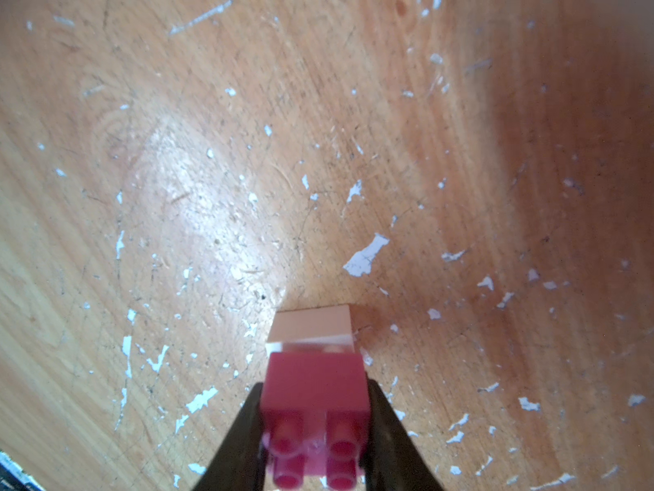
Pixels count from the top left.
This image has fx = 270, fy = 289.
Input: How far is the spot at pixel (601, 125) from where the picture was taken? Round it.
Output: 9 centimeters
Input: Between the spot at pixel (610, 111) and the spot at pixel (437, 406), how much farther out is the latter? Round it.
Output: 4 centimeters
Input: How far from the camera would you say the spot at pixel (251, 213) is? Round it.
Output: 10 centimeters
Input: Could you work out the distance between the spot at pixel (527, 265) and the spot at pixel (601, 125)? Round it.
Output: 5 centimeters
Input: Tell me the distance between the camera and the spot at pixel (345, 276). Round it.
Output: 11 centimeters
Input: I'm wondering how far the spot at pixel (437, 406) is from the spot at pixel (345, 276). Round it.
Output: 7 centimeters
